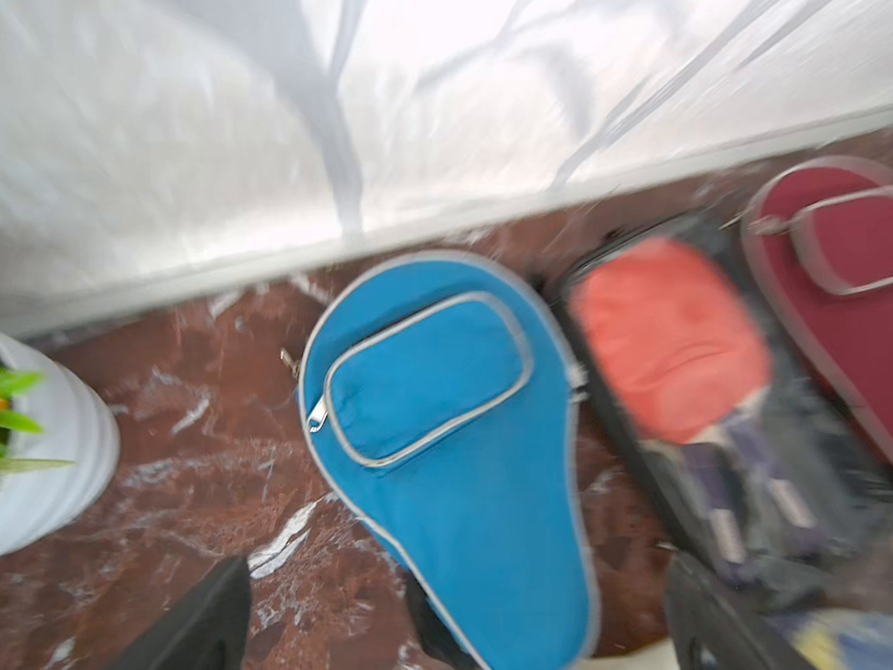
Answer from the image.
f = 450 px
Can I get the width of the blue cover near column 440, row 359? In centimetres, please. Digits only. 18.1
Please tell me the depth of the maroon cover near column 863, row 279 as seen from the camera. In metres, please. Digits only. 0.376
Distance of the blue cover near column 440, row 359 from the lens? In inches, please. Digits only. 13.1
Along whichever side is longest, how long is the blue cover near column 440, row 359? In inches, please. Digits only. 10.7
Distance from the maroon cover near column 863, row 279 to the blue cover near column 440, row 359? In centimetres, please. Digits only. 36.1
